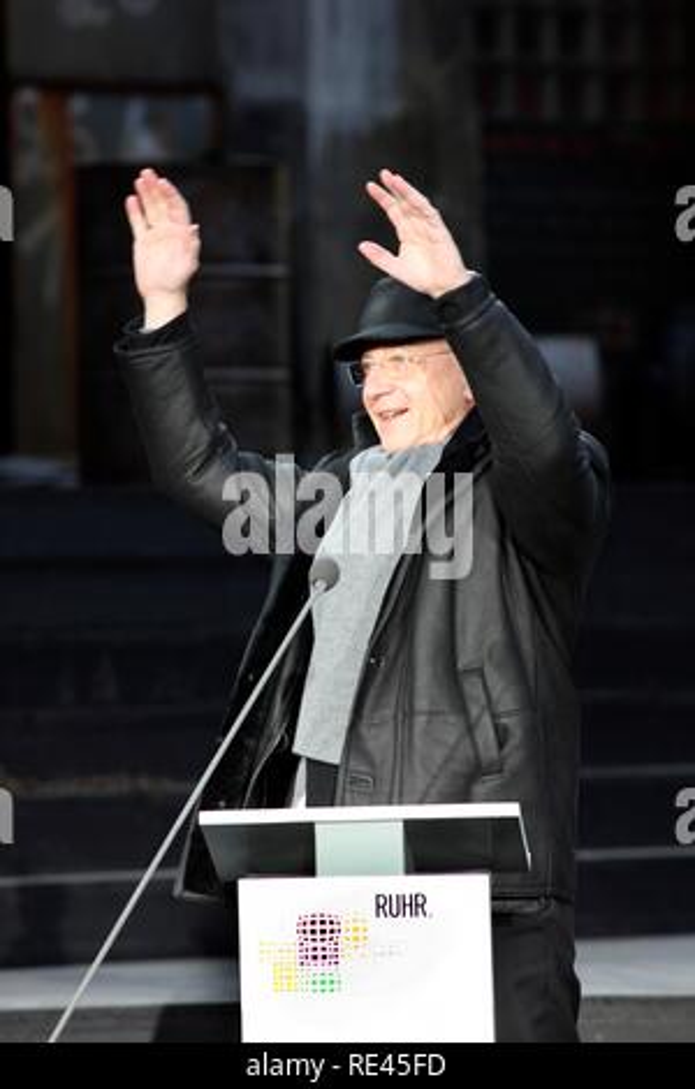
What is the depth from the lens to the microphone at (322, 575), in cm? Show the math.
Edges: (324, 557), (324, 592)
Physical size across the line of sight ≈ 5.6 cm
Size in the image = 592 − 557 = 35 px
Focal length ≈ 6670 px
Distance = focal length × physical size / size in the image = 6670 × 5.6 / 35 = 1067.2 cm
